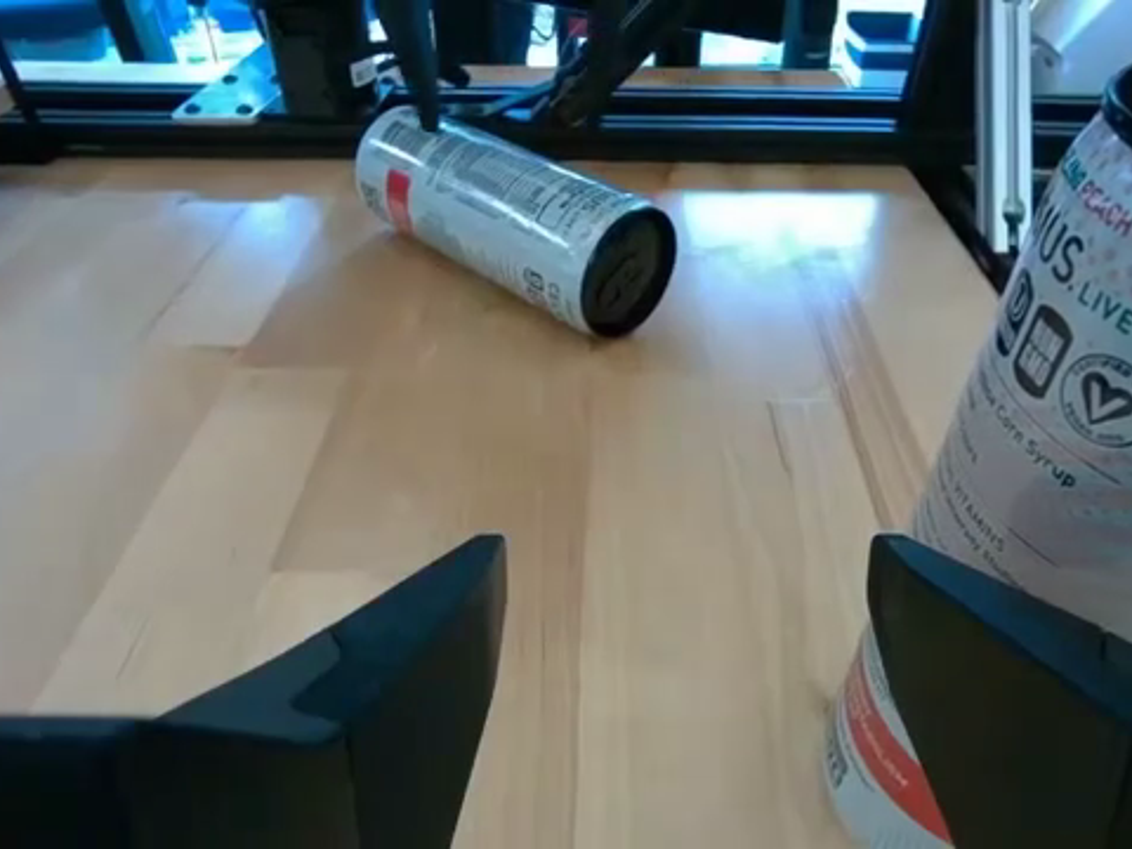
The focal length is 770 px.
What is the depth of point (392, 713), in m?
0.07
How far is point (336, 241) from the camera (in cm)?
37.4
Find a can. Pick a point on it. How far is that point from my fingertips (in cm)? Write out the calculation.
Where the fingertips would meet: pixel (683, 566), depth ≈ 11.0 cm
Can: pixel (567, 239), depth ≈ 28.6 cm
Forward = object depth − fingertip depth = 28.6 − 11.0 = 17.6 cm
Right of the fingertips ≈ -2.7 cm
Down from the fingertips ≈ -9.1 cm
Total distance = √(forward² + right² + down²) = √(17.6² + (-2.7)² + (-9.1)²) = 20.0 cm
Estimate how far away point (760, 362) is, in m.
0.31
